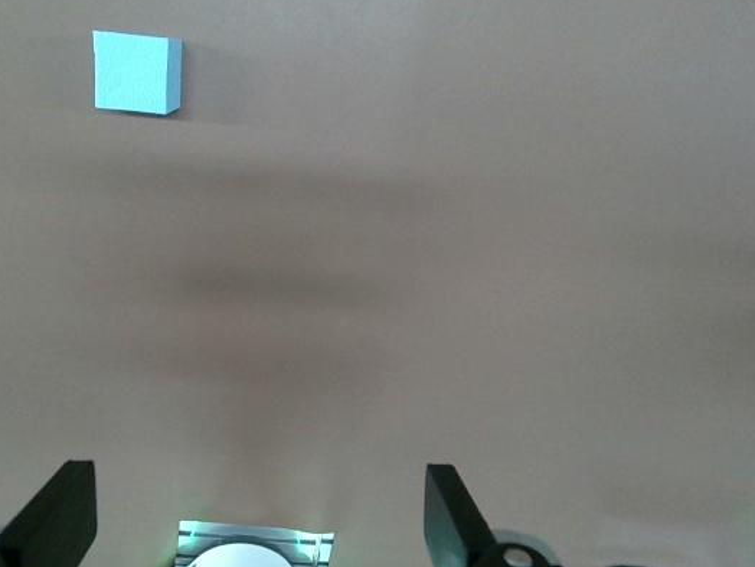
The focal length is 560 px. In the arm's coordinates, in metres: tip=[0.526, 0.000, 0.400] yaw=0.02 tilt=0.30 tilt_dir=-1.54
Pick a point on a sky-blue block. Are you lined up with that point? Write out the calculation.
Sky-blue block: pixel (137, 72)
Where the gripper would land: (284, 168)
Gap right in the image ≈ -0.116 m
Gap up in the image ≈ 0.095 m
Image right, in the arm's axes = (cos(yaw), sin(yaw)) = (cos(0.02), sin(0.02)) = (1.000, 0.020)
Image up, in the arm's axes = (-sin(yaw), cos(yaw)) = (-0.020, 1.000)
Move = gap right × image right + gap up × image up = -0.116 × (1.000, 0.020) + 0.095 × (-0.020, 1.000) = (-0.118, 0.093) m
Goal = tip + move = (0.526, 0.000) + (-0.118, 0.093) = (0.408, 0.093) m
Distance to move = √((-0.118)² + 0.093²) = 0.150 m
Lined up (within 0.02 m)? 0.150 ≥ 0.02, so no
